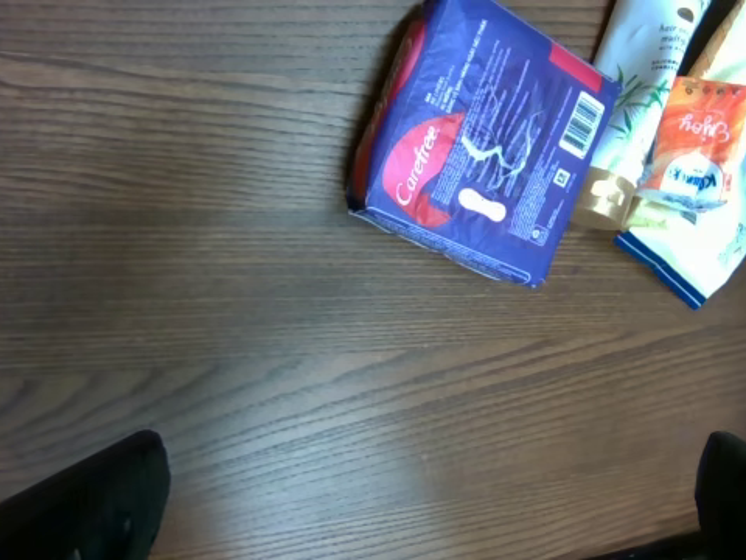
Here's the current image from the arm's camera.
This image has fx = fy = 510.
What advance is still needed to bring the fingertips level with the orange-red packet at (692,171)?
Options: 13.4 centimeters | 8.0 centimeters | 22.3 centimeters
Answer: 22.3 centimeters
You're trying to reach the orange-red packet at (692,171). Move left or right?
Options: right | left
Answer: right
